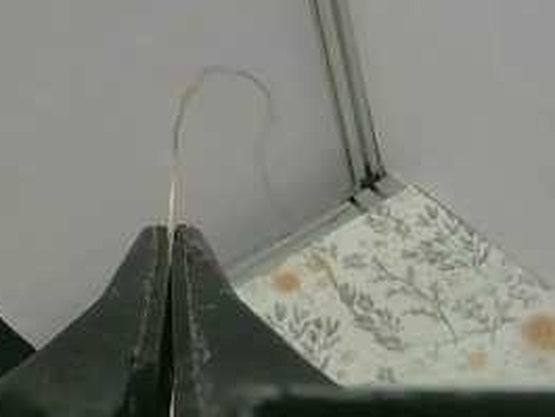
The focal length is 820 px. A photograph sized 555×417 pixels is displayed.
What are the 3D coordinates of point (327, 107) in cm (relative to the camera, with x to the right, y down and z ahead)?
(5.6, -11.5, 94.2)

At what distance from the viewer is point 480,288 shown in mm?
837

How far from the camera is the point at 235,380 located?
0.267ft

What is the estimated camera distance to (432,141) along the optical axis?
2.832 feet

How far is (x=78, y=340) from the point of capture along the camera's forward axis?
91 mm

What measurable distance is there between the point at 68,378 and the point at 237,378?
0.055ft

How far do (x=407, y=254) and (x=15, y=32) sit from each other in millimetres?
458

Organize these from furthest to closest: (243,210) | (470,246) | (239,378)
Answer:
(243,210) > (470,246) > (239,378)

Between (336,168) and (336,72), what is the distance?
137mm

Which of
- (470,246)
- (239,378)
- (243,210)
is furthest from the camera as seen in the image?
(243,210)

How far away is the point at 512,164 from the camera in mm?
756

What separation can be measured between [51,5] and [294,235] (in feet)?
1.30

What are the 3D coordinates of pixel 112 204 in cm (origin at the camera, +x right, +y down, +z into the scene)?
(-17.5, -0.4, 85.7)

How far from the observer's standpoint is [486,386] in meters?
0.76

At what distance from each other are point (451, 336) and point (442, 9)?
304mm

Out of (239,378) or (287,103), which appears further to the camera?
(287,103)

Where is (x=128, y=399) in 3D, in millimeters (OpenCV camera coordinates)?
(-14, 17, 75)

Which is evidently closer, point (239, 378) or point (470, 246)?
point (239, 378)

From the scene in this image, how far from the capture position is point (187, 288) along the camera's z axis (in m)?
0.11

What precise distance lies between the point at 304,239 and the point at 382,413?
917 millimetres

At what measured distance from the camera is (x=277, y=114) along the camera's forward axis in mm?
909

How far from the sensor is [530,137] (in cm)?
70.7
